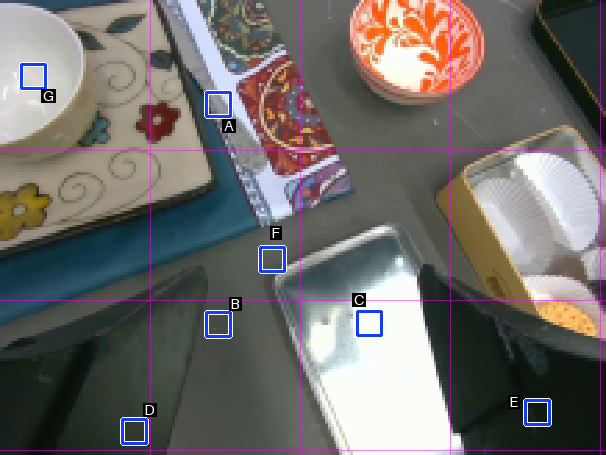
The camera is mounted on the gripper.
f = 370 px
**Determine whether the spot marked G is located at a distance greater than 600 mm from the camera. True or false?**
false

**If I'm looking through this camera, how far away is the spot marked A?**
336 mm

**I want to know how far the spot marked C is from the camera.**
291 mm

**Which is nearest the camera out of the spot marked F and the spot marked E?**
the spot marked E

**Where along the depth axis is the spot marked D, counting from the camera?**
92 mm

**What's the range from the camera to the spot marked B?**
284 mm

